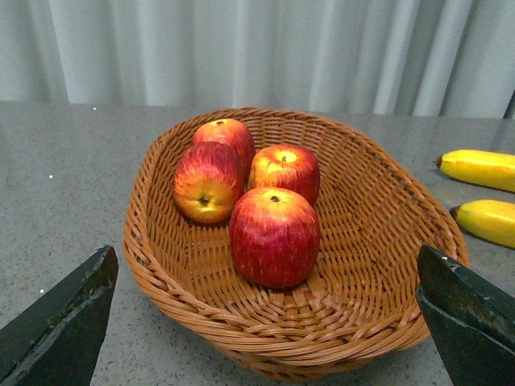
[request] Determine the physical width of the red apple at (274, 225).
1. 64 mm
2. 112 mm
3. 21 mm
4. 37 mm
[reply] 1.
